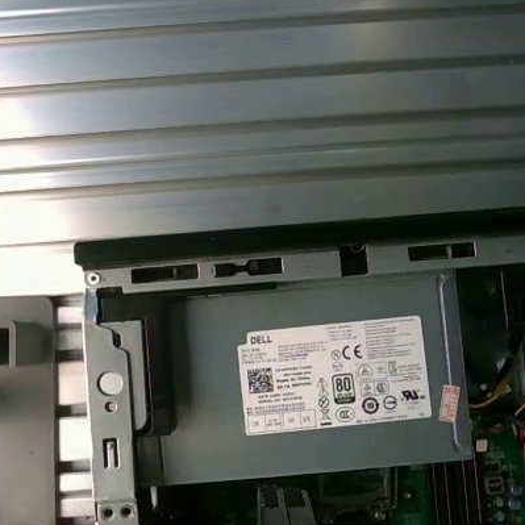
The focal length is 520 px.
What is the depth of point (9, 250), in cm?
37.8
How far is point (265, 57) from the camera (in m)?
0.38
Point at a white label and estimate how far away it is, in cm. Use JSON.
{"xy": [340, 374], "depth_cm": 21.6}
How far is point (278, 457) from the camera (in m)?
0.21
